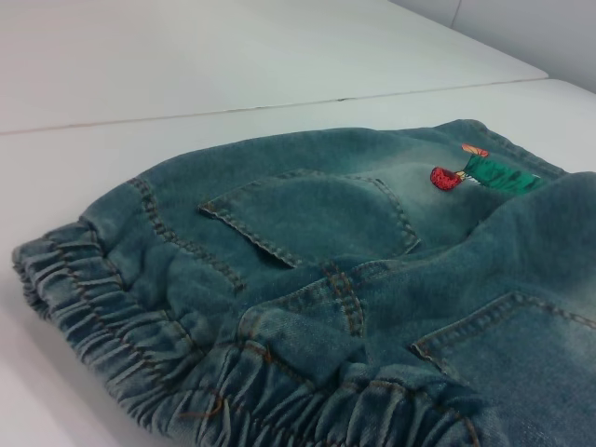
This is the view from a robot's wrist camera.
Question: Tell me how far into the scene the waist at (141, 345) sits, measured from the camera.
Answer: 24.8 cm.

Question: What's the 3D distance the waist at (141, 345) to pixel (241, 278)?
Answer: They're about 7.9 cm apart.

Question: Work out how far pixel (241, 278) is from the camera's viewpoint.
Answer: The camera is 31.3 cm from pixel (241, 278).

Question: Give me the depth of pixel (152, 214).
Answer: The camera is 33.2 cm from pixel (152, 214).

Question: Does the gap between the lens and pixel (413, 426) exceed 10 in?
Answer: No

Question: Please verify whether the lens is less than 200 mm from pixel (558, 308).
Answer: No

